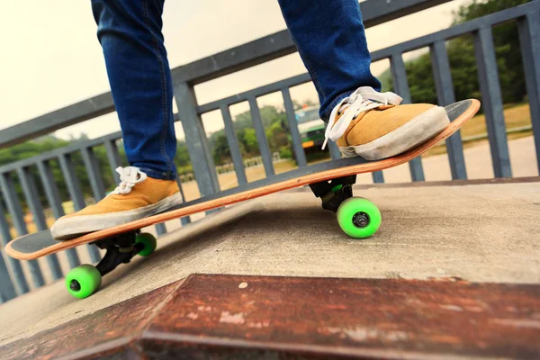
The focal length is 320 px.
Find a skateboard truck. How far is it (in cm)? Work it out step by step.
Position in the image: (110, 261)
Edges: (67, 290), (148, 233)
Apparent size = √((148 - 67)² + (290 - 233)²) = 99 px
Physical size ≈ 16.9 cm
Depth = focal length × physical size / apparent size = 320 × 16.9 / 99 = 54.6 cm
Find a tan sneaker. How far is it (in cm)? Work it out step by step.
Position in the image: (121, 204)
Edges: (51, 232), (175, 182)
Apparent size = √((175 - 51)² + (232 - 182)²) = 134 px
Physical size ≈ 22.3 cm
Depth = focal length × physical size / apparent size = 320 × 22.3 / 134 = 53.3 cm
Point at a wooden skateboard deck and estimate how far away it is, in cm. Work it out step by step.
Position in the image: (247, 193)
Edges: (9, 254), (477, 110)
Apparent size = √((477 - 9)² + (254 - 110)²) = 490 px
Physical size ≈ 73.0 cm
Depth = focal length × physical size / apparent size = 320 × 73.0 / 490 = 47.7 cm
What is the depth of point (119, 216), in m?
0.517
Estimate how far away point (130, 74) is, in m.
0.564
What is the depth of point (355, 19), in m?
0.483
